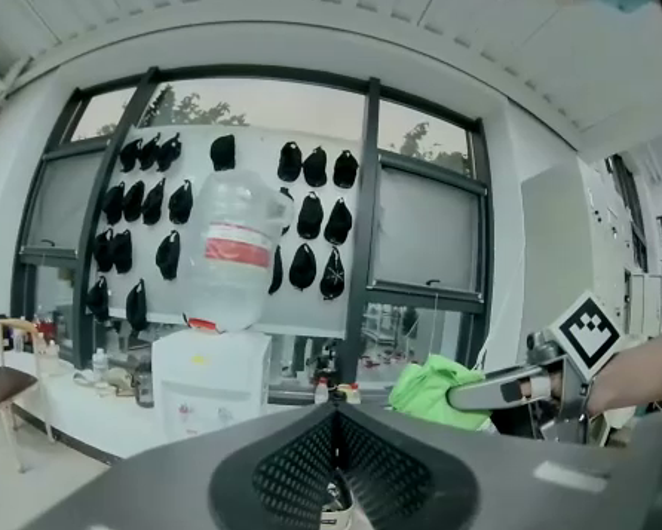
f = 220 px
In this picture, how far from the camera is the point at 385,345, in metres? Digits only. 1.260
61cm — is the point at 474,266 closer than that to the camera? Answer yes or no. no
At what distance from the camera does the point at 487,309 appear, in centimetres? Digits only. 124.5
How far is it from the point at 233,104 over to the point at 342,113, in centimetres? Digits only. 76.6
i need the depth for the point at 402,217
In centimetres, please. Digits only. 130.5
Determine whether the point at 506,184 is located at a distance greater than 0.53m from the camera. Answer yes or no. yes
